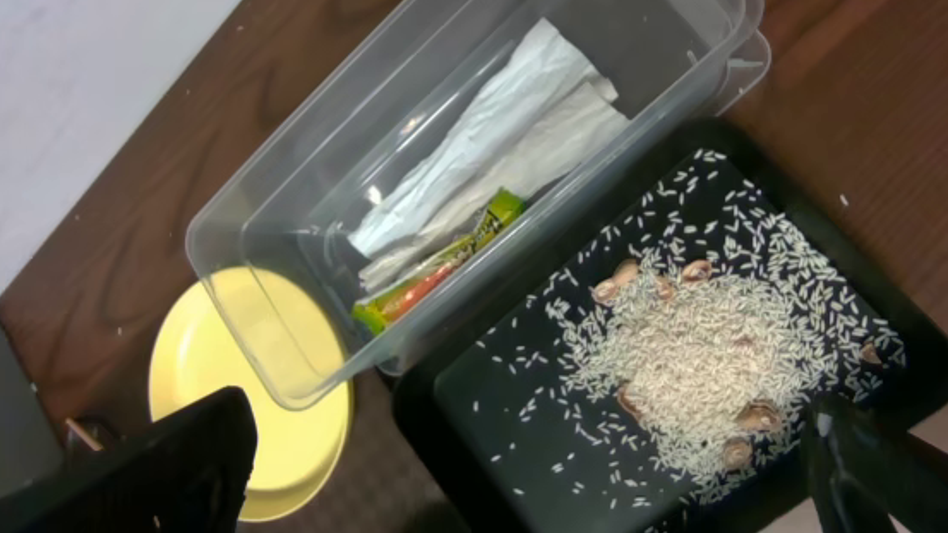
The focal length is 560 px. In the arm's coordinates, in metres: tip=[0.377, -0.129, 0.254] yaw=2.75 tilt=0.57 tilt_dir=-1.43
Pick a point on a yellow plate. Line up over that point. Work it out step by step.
Yellow plate: at (201, 364)
Going straight down, the gripper lands at: (654, 317)
Gap right in the picture ≈ -0.356 m
Gap up in the picture ≈ -0.050 m
Picture right, in the arm's axes = (cos(yaw), sin(yaw)) = (cos(2.75), sin(2.75)) = (-0.924, 0.382)
Picture up, in the arm's axes = (-sin(yaw), cos(yaw)) = (-0.382, -0.924)
Move = gap right · picture right + gap up · picture up = -0.356 · (-0.924, 0.382) + (-0.050) · (-0.382, -0.924) = (0.348, -0.090) m
Target = tip + move = (0.377, -0.129) + (0.348, -0.090) = (0.725, -0.219) m
Length of the move = √(0.348² + (-0.090)²) = 0.359 m
Lined up before moving (within 0.02 m)? 0.359 ≥ 0.02, so no
